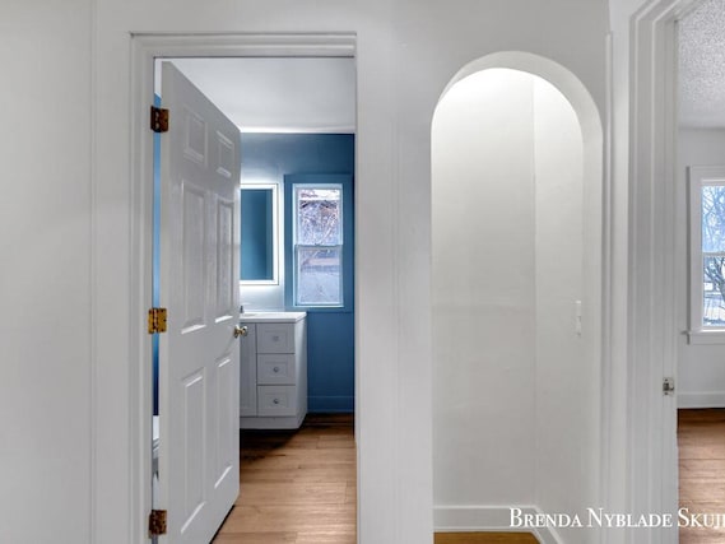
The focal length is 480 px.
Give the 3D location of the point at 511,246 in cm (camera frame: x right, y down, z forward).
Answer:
(72, -12, 230)

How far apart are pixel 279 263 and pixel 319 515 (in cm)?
234

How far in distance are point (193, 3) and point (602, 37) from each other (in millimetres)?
1477

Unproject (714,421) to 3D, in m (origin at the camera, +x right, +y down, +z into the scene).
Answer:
(2.97, 1.26, 4.01)

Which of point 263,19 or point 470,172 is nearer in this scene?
point 263,19

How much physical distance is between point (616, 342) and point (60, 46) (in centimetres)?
222

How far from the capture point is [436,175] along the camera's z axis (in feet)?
7.52

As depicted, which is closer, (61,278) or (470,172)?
(61,278)

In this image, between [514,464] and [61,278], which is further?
[514,464]

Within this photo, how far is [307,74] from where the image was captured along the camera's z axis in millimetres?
3088

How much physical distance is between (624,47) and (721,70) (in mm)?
2139

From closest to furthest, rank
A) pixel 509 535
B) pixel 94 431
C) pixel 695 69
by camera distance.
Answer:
pixel 94 431 < pixel 509 535 < pixel 695 69

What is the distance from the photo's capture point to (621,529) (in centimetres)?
159

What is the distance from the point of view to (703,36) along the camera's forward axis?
8.50ft

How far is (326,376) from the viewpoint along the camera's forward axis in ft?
14.0

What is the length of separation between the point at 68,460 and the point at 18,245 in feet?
2.57

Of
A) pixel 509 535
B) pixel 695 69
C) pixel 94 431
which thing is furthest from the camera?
pixel 695 69

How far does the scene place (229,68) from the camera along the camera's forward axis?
3.02 meters

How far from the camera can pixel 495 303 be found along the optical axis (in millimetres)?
2299

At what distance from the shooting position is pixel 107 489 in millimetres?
1706

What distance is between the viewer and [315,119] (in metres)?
3.97

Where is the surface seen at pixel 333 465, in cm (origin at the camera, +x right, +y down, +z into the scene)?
(-19, 125, 309)

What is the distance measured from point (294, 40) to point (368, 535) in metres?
1.79
